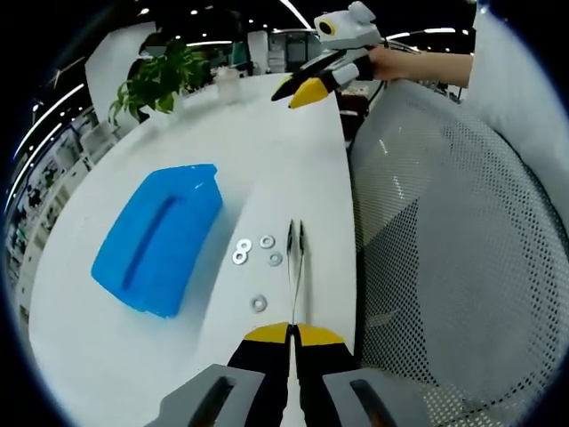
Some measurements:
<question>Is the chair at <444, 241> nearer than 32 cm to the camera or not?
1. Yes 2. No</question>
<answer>1</answer>
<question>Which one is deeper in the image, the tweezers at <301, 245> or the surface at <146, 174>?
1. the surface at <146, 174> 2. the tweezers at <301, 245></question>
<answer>1</answer>
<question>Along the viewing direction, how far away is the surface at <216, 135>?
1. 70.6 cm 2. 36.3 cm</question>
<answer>2</answer>
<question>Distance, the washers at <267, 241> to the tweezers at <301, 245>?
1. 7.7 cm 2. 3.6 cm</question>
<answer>2</answer>
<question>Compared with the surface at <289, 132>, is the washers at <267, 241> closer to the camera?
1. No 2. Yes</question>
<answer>2</answer>
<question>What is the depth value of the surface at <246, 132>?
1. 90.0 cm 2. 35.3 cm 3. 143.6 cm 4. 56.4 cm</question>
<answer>2</answer>
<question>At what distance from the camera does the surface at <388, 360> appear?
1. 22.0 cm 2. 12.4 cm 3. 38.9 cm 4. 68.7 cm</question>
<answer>2</answer>
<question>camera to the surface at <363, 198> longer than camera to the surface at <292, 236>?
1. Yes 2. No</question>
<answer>1</answer>
